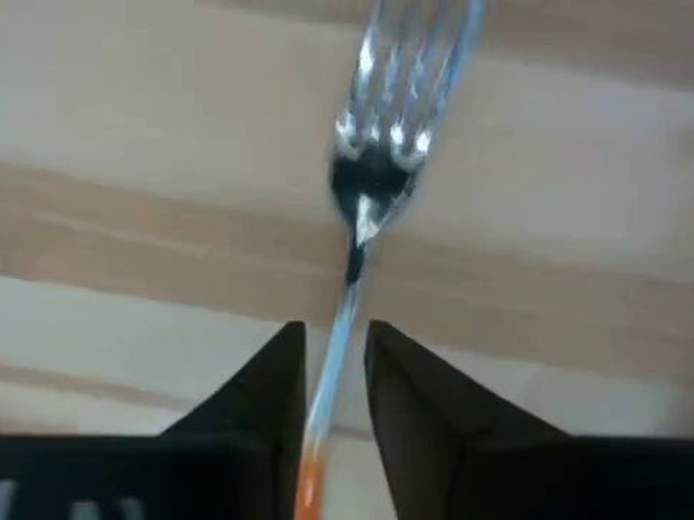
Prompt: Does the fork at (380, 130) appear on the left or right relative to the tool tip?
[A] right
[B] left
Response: [A] right

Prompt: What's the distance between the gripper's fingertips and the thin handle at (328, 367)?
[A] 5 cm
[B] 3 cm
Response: [A] 5 cm

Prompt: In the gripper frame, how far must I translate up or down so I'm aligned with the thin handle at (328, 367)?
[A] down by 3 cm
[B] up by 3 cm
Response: [A] down by 3 cm

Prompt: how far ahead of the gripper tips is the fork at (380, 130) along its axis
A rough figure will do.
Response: 4 cm

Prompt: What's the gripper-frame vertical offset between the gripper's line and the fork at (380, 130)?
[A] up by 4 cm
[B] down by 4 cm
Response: [A] up by 4 cm

